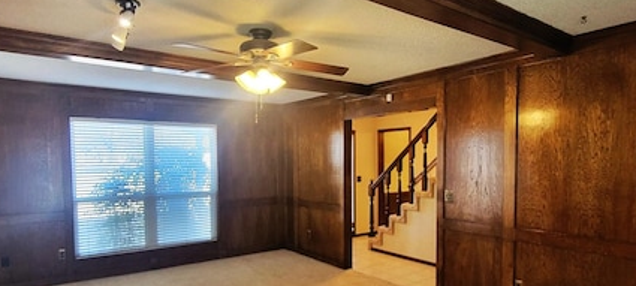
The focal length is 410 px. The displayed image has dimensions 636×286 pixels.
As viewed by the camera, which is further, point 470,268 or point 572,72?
point 470,268

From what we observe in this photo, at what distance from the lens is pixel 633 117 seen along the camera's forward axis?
2638mm

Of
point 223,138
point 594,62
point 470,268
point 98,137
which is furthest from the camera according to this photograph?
point 223,138

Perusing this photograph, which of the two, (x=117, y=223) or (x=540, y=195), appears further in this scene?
(x=117, y=223)

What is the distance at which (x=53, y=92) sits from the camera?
4.81 meters

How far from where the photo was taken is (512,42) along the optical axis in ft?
8.93

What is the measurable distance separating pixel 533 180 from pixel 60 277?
201 inches

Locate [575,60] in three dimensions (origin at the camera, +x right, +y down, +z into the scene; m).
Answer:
(1.91, -0.61, 2.96)

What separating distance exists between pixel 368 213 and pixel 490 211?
4075mm

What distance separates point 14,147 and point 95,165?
2.55 ft

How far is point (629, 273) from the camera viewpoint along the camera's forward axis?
2.65 meters

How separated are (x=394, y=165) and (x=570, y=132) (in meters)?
3.41

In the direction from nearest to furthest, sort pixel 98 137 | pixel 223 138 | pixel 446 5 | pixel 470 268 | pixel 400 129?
pixel 446 5 < pixel 470 268 < pixel 98 137 < pixel 223 138 < pixel 400 129

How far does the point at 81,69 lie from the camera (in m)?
4.04

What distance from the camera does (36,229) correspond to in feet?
15.4

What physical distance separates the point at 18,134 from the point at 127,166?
1121 millimetres

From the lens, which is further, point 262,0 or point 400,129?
point 400,129

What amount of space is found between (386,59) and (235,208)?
3450mm

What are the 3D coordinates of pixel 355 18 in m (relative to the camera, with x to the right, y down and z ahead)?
(0.24, -0.77, 2.60)

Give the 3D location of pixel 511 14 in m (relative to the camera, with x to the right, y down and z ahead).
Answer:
(1.16, -0.77, 2.44)

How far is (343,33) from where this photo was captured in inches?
114

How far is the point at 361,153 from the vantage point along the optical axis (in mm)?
7505

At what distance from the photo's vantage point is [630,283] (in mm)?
2631
